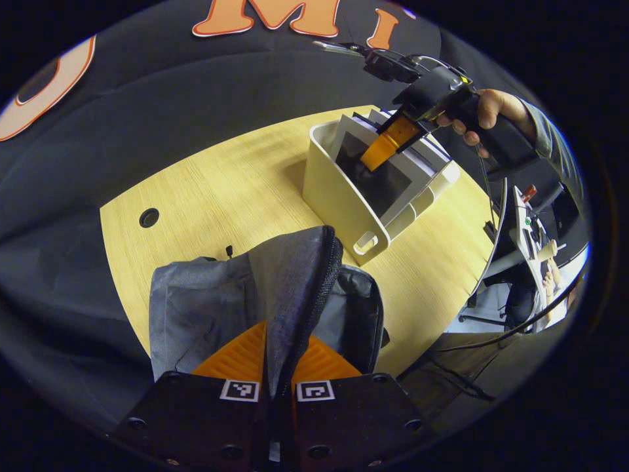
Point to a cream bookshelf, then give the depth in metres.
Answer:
[339, 196], 0.351 metres

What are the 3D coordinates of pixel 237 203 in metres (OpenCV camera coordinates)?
(-0.174, -0.086, 0.450)

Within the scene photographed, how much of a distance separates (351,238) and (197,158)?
0.482 metres

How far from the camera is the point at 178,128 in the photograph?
0.368 metres

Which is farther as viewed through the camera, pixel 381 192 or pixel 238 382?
pixel 381 192

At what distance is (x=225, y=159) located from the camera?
50.3 centimetres

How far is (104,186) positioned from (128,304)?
369 millimetres

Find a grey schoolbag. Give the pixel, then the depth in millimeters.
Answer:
(208, 307), 300 millimeters

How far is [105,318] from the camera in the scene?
1.386 ft

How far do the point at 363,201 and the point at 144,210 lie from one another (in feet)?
1.663

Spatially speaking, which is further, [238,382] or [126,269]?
[126,269]

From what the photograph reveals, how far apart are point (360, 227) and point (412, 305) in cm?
26.0

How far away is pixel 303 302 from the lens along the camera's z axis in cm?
11.3

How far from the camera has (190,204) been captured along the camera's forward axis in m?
0.428

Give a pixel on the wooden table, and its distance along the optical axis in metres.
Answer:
[222,183], 0.467 metres

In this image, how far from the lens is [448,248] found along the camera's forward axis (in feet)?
1.701

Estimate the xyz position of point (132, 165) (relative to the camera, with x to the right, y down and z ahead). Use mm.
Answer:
(-456, -217, 360)

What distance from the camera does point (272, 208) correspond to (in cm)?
46.0

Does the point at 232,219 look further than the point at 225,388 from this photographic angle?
Yes

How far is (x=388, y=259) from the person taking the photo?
0.461 metres
